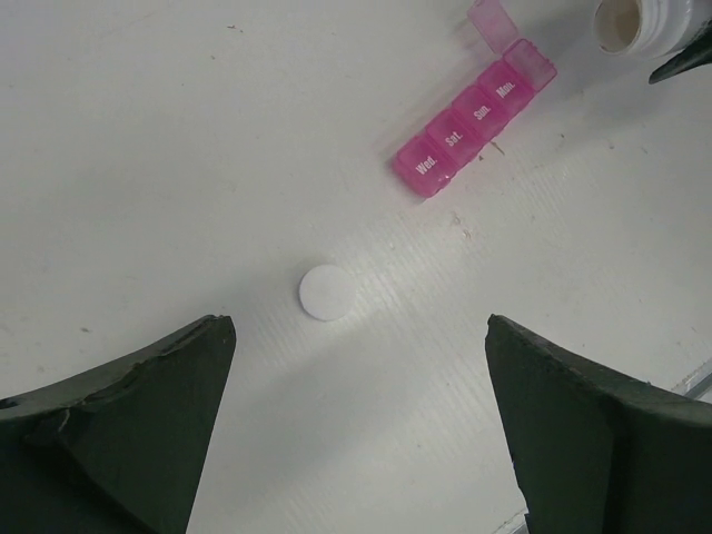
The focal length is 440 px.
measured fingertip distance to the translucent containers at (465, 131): 21.2 cm.
